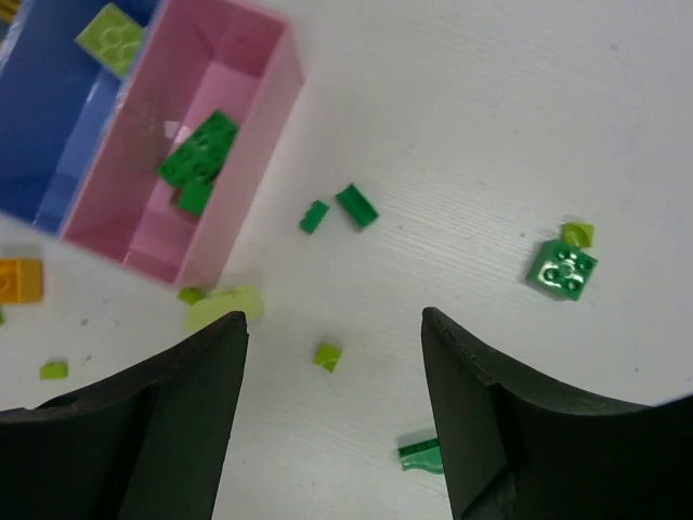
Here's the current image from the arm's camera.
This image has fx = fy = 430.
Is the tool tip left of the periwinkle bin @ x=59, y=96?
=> No
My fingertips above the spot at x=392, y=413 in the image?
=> Yes
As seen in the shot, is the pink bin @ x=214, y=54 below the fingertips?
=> No
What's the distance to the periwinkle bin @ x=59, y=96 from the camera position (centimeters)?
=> 29.0 cm
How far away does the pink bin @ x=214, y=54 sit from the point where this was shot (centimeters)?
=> 30.8 cm
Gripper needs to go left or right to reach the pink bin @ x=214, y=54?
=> Left
